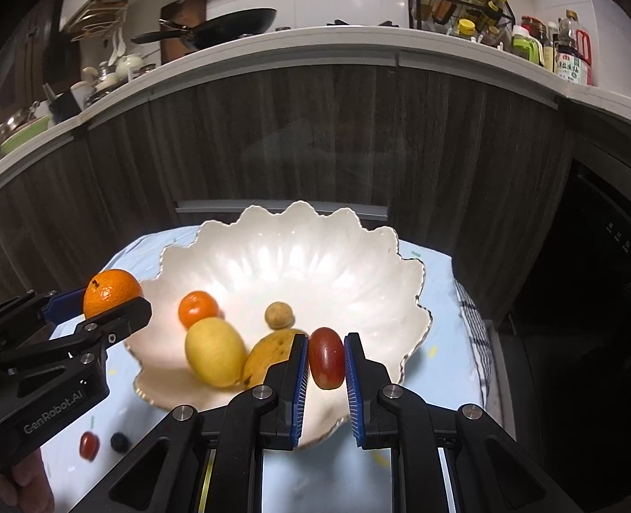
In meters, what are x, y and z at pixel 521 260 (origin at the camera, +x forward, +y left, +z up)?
(0.531, -0.531, -0.001)

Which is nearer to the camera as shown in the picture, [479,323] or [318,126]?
[479,323]

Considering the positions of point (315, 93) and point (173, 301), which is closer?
point (173, 301)

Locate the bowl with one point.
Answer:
(321, 251)

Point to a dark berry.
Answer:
[119, 442]

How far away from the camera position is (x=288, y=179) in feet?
1.901

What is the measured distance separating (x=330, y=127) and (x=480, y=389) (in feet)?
1.642

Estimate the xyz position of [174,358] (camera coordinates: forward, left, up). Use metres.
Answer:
(0.217, 0.139, -0.097)

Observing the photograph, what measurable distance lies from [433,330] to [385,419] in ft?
0.680

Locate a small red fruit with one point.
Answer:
(88,444)

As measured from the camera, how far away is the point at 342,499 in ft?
0.425

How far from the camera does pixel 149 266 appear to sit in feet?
1.190

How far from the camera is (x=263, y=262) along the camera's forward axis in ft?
1.087

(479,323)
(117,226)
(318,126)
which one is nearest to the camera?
(479,323)

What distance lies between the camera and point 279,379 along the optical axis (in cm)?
8.2

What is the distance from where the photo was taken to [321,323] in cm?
26.6

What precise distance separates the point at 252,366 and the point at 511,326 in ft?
2.365

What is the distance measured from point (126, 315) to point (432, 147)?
541mm

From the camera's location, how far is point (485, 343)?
23.1cm

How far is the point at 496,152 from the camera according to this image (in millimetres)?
418
